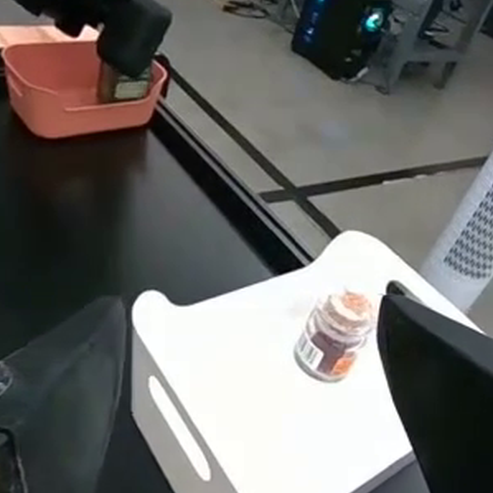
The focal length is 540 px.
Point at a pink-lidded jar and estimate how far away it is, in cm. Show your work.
Position in the image: (342, 319)
Edge pixels: (311, 375), (357, 293)
Size in pixels = sqrt((357 - 311)^2 + (375 - 293)^2) = 94 px
Real size: about 6.5 cm
Depth = focal length * real size / size in pixels = 540 * 6.5 / 94 = 37.3 cm
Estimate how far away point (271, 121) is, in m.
2.630
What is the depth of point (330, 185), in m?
2.270
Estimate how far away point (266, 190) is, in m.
2.131
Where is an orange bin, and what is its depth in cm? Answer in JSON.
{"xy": [48, 68], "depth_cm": 58.0}
